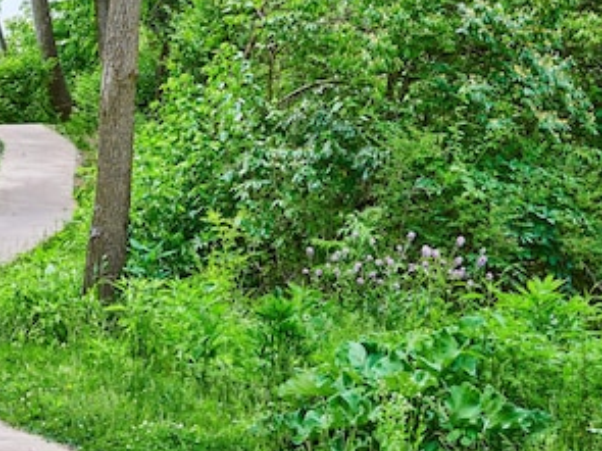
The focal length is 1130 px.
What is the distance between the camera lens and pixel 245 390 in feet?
28.7

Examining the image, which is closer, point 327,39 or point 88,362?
point 88,362

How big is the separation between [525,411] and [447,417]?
475 mm

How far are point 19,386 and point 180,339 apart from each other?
1459mm

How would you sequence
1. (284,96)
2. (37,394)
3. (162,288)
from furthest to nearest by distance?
(284,96) → (162,288) → (37,394)

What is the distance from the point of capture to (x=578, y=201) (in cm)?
1276

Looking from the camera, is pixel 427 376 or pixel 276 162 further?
pixel 276 162

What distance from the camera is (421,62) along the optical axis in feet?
44.6

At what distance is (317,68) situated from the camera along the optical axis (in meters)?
13.9

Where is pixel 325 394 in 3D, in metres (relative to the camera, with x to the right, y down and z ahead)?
(0.16, 1.15, 7.71)

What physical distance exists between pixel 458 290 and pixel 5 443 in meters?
5.04

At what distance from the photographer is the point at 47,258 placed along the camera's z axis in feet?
46.3

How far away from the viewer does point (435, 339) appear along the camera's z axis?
304 inches

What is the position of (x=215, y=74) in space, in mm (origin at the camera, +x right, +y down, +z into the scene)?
(-1170, -2060, 15433)

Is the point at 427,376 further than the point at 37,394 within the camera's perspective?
No

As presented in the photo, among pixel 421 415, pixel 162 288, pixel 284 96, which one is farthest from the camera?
pixel 284 96

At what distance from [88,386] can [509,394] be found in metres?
3.51

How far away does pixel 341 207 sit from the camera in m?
13.0

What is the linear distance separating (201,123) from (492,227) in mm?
5237

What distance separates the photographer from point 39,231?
64.3ft

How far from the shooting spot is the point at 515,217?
12256 millimetres

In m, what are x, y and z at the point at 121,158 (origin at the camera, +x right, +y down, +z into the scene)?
(-1.85, -0.69, 11.55)

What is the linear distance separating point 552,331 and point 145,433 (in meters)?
2.96
